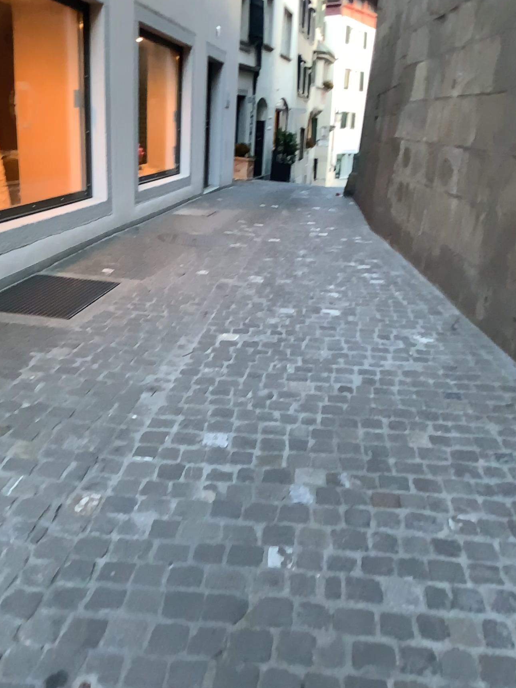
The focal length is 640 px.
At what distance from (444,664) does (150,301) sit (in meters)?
2.98

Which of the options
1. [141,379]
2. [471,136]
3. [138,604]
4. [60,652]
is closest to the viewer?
[60,652]

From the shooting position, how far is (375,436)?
250 centimetres

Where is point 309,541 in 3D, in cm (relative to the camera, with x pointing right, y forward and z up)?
(15, 189, -58)

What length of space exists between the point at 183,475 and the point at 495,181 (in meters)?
2.83

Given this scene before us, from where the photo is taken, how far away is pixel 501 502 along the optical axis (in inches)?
82.9

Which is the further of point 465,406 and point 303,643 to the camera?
point 465,406

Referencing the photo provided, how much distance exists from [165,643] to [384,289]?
11.1 feet

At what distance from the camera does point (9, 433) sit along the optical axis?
7.91ft

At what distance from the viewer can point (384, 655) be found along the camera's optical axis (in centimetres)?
151

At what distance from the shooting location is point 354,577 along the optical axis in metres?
1.75

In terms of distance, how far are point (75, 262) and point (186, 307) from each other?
4.64ft

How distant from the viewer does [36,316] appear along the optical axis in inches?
143

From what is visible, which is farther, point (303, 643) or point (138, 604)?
point (138, 604)

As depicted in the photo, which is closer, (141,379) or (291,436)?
(291,436)

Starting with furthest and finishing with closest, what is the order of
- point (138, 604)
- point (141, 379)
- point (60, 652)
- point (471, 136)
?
point (471, 136) → point (141, 379) → point (138, 604) → point (60, 652)

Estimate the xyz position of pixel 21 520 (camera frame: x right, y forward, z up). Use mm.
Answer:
(-720, 1943, -537)

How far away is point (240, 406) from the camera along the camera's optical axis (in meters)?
2.72

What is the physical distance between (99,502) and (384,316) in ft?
7.71

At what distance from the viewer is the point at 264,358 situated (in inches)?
127

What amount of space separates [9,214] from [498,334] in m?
3.21

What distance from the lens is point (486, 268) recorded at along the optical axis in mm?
3927

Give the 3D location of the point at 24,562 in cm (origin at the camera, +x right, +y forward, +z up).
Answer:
(-65, 178, -61)
